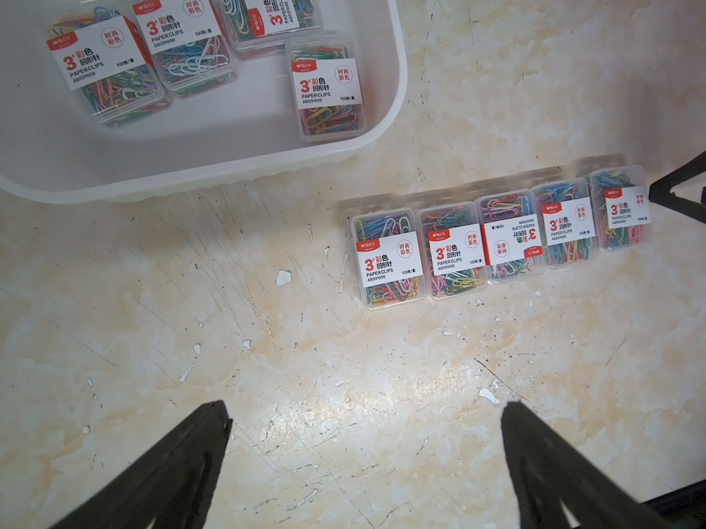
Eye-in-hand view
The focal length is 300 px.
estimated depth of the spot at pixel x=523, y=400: 27.2 cm
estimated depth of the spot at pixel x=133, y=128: 21.5 cm
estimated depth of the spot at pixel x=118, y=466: 22.1 cm
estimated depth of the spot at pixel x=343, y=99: 21.4 cm
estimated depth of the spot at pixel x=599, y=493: 6.1 cm
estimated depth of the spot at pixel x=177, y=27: 19.4 cm
